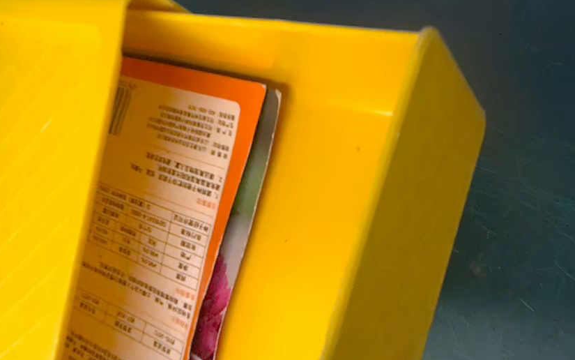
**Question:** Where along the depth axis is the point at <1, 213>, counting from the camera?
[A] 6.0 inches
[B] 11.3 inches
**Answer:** A

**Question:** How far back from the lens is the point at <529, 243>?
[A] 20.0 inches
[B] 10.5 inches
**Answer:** B

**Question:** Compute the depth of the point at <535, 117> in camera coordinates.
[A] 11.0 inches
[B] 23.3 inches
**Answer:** A

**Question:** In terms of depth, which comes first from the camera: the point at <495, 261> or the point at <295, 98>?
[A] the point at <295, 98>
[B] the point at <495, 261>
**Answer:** A

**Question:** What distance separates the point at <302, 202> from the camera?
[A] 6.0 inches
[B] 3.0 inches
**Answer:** A

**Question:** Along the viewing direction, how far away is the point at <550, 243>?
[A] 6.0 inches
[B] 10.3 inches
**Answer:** B

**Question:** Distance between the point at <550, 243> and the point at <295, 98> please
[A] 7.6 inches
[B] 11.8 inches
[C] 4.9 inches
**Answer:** A

